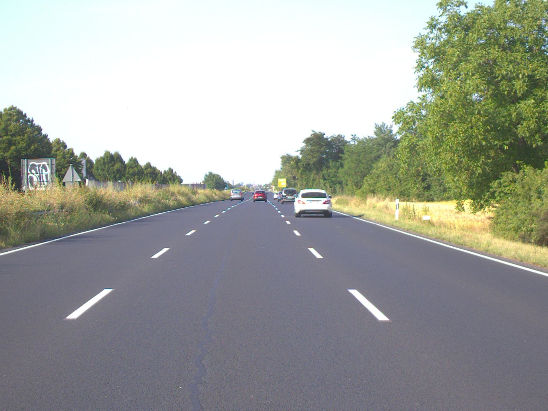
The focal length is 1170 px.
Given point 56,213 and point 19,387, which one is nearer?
point 19,387

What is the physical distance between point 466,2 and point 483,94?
176 inches

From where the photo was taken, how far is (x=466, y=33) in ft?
140

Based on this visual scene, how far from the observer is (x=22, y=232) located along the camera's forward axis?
3056 cm

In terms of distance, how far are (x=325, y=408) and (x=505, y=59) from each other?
1413 inches

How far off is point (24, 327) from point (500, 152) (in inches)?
1466

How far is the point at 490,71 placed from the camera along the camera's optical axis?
41.5 m

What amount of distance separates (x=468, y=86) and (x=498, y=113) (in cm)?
308

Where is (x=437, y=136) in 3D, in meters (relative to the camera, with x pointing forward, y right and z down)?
(40.81, 5.66, -2.39)

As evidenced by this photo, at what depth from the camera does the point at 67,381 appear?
9.07 m

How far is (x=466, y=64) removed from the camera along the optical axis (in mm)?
43221

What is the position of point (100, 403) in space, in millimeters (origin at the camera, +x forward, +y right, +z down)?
(8165, -1208, 1371)

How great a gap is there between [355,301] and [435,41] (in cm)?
2900

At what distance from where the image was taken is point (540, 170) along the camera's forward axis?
35.6 metres

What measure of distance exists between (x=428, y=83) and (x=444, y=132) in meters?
2.37

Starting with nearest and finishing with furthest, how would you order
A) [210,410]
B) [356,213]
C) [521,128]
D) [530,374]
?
[210,410] → [530,374] → [521,128] → [356,213]

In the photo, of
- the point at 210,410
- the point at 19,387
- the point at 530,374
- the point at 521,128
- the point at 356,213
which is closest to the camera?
the point at 210,410

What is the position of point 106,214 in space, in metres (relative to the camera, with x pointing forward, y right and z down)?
(47.54, -6.83, 0.35)

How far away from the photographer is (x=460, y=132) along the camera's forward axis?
132 ft

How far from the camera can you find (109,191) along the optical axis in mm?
51000

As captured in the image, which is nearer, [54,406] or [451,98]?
[54,406]

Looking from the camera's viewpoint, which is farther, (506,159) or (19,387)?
(506,159)

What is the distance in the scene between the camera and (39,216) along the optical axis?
34.5m
